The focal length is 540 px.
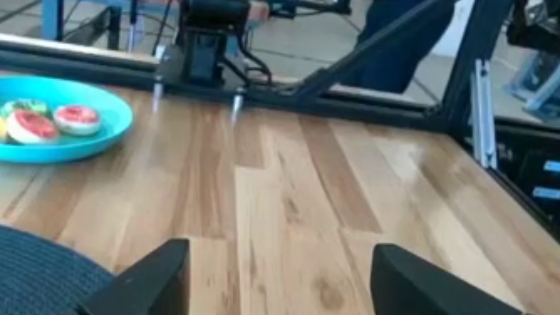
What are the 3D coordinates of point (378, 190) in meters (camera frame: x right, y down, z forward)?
(0.104, 0.035, 0.590)

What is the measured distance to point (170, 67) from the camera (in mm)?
757

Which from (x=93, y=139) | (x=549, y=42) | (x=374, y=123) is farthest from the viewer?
(x=549, y=42)

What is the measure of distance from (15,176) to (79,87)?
196 millimetres

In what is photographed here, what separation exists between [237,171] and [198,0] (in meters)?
0.251

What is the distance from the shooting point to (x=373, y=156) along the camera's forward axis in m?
0.680

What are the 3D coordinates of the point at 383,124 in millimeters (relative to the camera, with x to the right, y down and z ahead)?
(148, -47, 805)

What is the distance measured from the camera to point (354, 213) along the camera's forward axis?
1.733ft

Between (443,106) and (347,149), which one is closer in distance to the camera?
(347,149)

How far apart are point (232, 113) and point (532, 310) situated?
0.432 m

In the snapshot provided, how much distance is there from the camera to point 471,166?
718 millimetres

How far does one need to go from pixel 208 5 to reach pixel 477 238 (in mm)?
418

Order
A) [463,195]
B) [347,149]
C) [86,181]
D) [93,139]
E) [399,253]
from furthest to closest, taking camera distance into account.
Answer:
[347,149] → [463,195] → [93,139] → [86,181] → [399,253]

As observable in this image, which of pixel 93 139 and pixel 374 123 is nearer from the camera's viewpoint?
pixel 93 139

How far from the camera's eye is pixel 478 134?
758 mm

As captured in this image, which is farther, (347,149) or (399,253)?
(347,149)

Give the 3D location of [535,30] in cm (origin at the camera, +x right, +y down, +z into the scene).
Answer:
(45.4, -22.5, 100.6)

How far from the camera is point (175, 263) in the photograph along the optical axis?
3.62 inches

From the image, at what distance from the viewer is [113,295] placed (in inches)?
3.05

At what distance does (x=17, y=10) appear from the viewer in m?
4.221

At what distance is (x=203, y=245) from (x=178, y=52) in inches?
17.62

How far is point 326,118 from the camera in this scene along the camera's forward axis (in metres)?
0.789

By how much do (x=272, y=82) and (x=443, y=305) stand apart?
75.5cm
